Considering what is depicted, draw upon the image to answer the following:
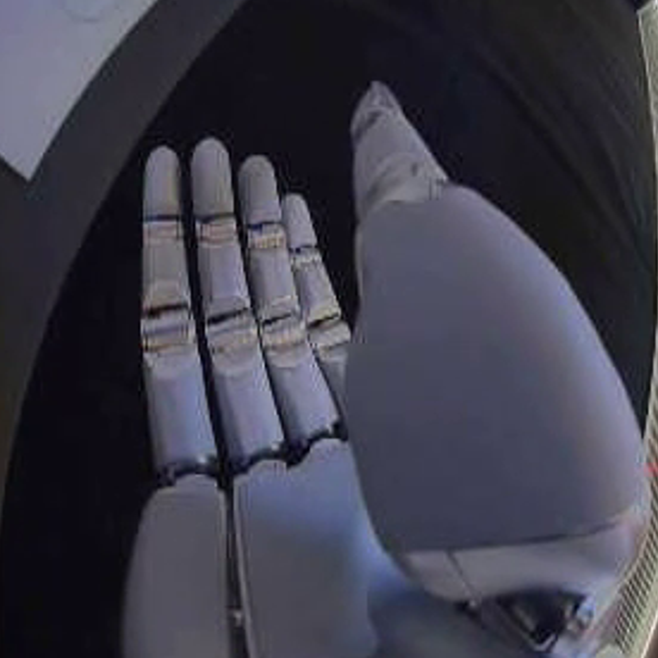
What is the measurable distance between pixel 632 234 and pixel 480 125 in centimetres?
98.3

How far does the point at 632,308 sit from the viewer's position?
0.97 metres

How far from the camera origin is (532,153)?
76.8cm

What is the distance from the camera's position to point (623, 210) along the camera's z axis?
938 millimetres

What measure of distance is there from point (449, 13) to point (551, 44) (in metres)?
0.53

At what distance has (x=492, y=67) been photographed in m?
0.71

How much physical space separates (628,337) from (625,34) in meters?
1.55

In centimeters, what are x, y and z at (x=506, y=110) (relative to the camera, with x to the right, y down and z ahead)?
(50.5, -49.9, 73.3)

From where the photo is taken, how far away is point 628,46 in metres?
0.99

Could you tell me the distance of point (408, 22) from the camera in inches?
25.18

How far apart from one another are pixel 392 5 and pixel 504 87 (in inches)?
15.63

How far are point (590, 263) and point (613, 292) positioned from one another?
211mm

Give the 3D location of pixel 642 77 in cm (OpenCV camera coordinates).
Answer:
(189.0, -116.7, 104.5)

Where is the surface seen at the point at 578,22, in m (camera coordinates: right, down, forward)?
(1.080, -1.069, 0.839)

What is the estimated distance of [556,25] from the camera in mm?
796

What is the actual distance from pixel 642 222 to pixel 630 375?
0.62 metres

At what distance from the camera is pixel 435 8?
65.6 centimetres

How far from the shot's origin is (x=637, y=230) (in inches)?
38.73
